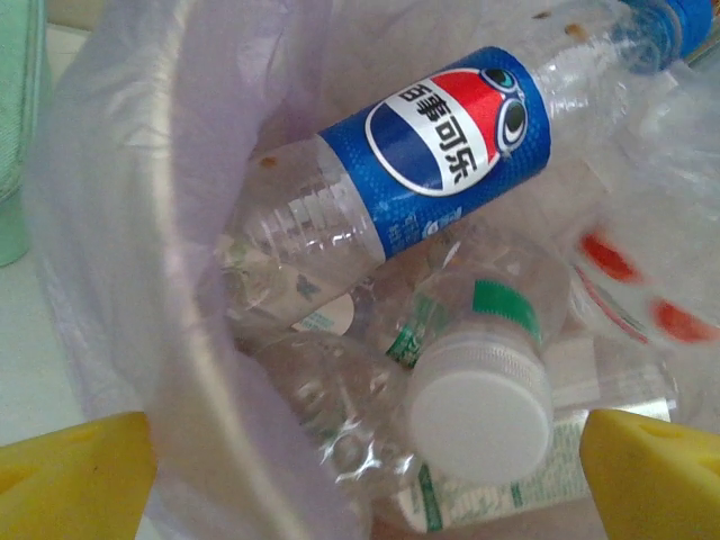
Of the point at (x=72, y=401) and the point at (x=578, y=20), the one farther from the camera is the point at (x=72, y=401).
Checking the point at (x=66, y=414) against the point at (x=307, y=195), the farther from the camera turns out to be the point at (x=66, y=414).
The point at (x=36, y=326) lies at a distance from the point at (x=578, y=20) of about 367mm.
The straight-line distance between the point at (x=307, y=195) and the point at (x=66, y=414) is 261mm.
